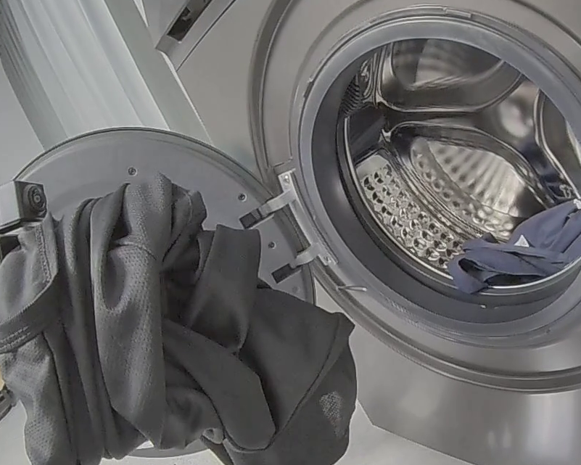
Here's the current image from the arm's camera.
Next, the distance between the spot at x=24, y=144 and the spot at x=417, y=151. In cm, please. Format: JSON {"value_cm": 422.0}
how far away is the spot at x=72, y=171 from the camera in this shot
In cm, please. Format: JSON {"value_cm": 42.2}
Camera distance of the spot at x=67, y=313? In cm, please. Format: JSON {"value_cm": 16.5}
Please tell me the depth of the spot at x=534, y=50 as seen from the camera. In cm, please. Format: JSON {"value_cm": 20.1}
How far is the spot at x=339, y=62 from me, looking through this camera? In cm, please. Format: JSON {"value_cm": 31.7}
